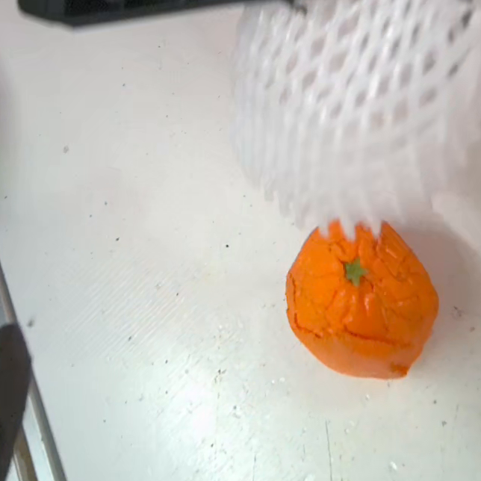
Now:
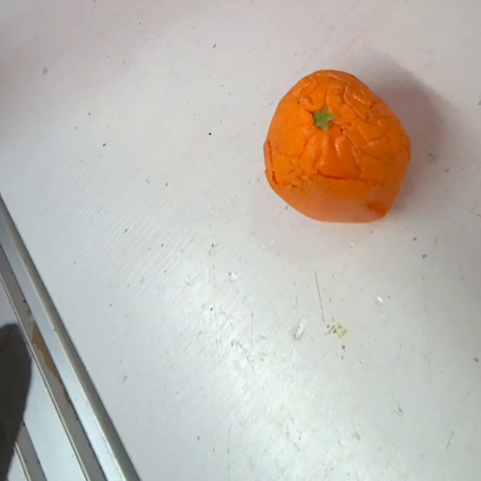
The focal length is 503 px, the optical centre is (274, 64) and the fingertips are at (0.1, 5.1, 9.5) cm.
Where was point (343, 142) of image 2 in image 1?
[373, 300]
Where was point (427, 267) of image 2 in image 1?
[446, 437]
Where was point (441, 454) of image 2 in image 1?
out of view
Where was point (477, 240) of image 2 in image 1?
out of view
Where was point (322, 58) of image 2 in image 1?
[354, 193]
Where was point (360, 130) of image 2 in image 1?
[391, 287]
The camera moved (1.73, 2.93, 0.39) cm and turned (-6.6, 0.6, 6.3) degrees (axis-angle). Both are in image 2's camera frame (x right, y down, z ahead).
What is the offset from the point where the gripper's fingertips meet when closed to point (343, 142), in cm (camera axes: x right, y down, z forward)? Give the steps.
Same point in image 1: (373, 300)
Lens distortion: small, but non-square pixels can throw off triangulation
Depth by eye ≈ 20.6 cm
Right of the camera ≈ 2.8 cm
Down from the camera ≈ 3.0 cm
From the fingertips = (right, down, depth) − fingertips = (2.8, 3.0, 20.6) − (0.1, 5.1, 9.5) = (2.7, -2.1, 11.1) cm
Would closing now pinch that exact spot? no
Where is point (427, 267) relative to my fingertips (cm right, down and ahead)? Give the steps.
Same point in image 1: (446, 437)
Lens distortion: small, but non-square pixels can throw off triangulation
Depth by eye ≈ 23.1 cm
Right of the camera ≈ 7.0 cm
Down from the camera ≈ 8.7 cm
From the fingertips = (right, down, depth) − fingertips = (7.0, 8.7, 23.1) − (0.1, 5.1, 9.5) = (6.9, 3.6, 13.6) cm
Would closing now pinch that exact spot? no
